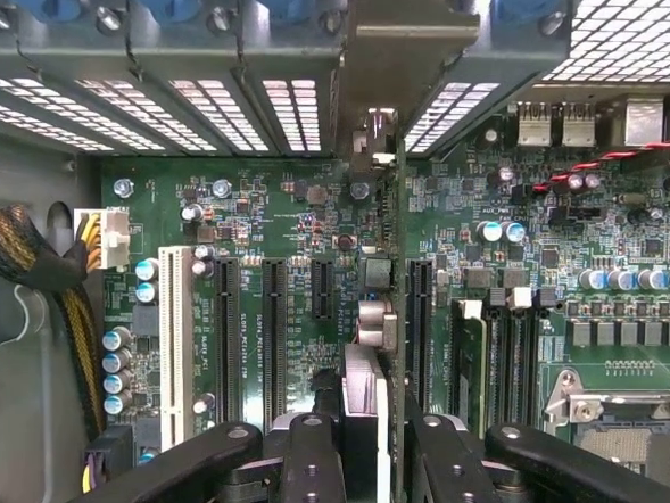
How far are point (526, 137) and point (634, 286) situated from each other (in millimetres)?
81

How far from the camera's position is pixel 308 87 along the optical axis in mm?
100

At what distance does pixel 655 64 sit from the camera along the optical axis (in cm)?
13.9

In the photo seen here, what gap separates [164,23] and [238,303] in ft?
0.418

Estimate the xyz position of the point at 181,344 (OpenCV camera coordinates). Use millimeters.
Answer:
(-62, 37, 180)

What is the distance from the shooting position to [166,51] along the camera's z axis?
82 mm

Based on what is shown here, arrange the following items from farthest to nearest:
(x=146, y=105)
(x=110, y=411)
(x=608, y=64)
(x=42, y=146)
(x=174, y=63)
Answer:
(x=110, y=411) → (x=42, y=146) → (x=608, y=64) → (x=146, y=105) → (x=174, y=63)

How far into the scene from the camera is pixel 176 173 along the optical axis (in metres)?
0.190

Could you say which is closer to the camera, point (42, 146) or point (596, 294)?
point (42, 146)

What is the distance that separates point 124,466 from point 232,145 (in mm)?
139

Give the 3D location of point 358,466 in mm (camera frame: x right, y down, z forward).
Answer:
(6, 53, 110)

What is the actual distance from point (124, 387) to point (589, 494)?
173 mm

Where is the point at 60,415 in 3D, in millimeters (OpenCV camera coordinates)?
(-108, 65, 174)

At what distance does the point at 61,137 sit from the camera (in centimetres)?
14.9

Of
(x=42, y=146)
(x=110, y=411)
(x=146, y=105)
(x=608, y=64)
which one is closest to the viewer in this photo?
(x=146, y=105)

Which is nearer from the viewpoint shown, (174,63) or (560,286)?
(174,63)

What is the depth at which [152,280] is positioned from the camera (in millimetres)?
187

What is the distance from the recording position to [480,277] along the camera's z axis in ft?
0.618

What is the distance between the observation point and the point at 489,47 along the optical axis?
83 mm

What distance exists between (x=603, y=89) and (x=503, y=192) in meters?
0.052

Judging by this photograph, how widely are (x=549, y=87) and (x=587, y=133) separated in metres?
0.033

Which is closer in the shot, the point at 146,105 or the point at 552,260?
the point at 146,105

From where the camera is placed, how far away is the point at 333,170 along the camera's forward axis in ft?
0.626
